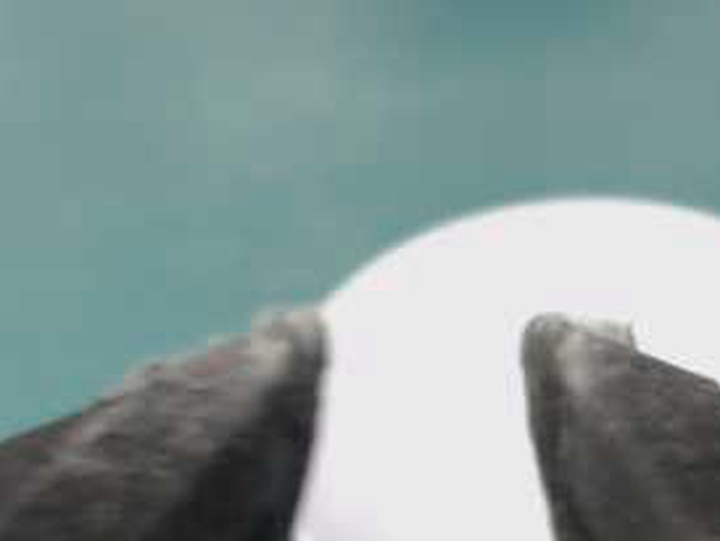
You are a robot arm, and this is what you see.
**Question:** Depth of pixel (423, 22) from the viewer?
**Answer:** 66.6 cm

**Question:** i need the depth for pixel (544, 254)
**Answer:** 48.6 cm

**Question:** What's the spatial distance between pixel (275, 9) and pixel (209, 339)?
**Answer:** 19.2 cm

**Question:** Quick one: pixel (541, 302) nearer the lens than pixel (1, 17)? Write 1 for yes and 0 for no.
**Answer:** 1

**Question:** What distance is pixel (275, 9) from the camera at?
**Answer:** 68.6 cm

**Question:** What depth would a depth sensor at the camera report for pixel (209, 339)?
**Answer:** 54.0 cm

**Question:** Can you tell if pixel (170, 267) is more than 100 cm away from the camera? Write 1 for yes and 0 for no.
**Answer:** 0

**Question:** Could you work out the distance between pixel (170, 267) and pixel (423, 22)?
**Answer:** 16.1 cm

